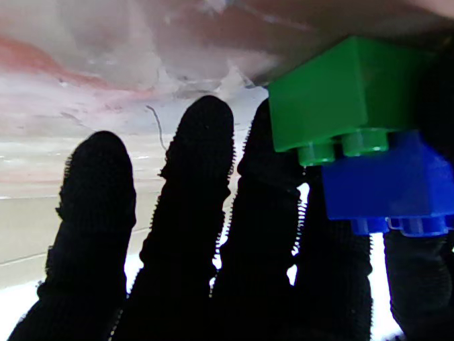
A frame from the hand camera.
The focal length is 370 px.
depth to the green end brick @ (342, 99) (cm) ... 7.7
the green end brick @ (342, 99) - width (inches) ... 0.9
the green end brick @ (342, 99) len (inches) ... 1.3
